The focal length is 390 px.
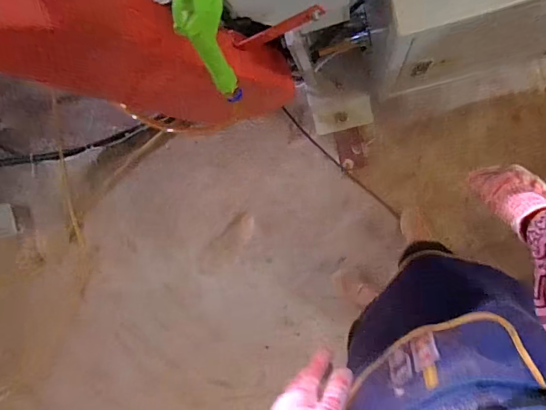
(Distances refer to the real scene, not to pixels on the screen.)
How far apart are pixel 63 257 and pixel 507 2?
1388mm

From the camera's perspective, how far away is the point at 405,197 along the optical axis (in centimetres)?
117.2

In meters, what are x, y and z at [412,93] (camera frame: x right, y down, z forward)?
(0.411, -0.324, 1.121)

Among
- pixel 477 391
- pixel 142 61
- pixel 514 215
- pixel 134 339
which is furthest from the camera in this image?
pixel 134 339

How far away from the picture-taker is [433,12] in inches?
22.02

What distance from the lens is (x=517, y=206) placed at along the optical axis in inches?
16.67

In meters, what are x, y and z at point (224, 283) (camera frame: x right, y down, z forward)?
(-0.155, 0.258, 1.304)

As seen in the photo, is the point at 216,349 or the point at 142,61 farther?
the point at 216,349

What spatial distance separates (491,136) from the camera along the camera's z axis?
1.10 m

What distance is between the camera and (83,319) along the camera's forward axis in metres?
1.36

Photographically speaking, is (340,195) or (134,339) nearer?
(340,195)

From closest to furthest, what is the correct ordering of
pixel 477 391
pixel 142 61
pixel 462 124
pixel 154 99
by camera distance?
pixel 477 391
pixel 142 61
pixel 154 99
pixel 462 124

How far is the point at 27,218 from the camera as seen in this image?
143.3 cm

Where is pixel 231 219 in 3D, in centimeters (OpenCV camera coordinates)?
(-13.0, 4.9, 128.6)

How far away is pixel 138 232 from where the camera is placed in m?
1.31

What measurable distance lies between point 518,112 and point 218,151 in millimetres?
903

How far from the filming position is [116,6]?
1.581ft

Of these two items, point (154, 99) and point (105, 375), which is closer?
point (154, 99)

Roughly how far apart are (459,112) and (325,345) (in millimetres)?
808

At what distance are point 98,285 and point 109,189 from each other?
321 mm

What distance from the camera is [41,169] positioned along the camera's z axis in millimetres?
1332

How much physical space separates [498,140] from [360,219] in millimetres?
462

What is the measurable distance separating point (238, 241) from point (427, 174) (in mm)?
626
